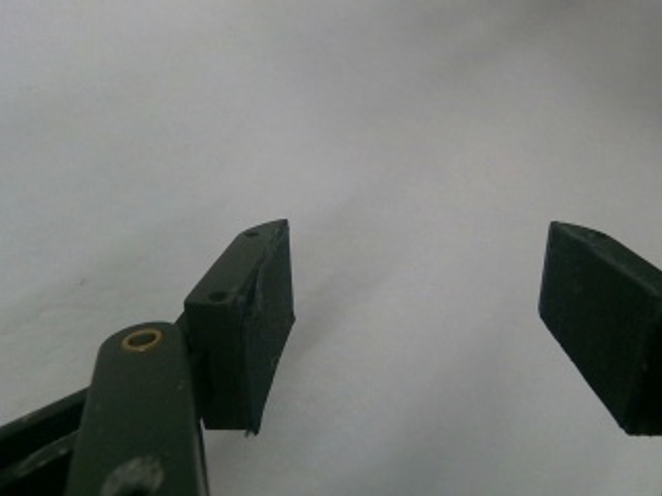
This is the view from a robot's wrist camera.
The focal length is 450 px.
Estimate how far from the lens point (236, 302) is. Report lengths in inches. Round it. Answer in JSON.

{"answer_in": 3}

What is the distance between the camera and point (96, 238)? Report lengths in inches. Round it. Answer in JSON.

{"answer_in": 5}

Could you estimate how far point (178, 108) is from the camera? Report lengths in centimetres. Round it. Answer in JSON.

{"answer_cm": 16}

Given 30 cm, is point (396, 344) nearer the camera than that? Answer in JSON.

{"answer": true}

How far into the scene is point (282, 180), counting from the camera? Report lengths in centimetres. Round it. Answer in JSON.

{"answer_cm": 16}

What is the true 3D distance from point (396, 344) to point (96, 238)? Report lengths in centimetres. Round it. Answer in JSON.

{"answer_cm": 10}

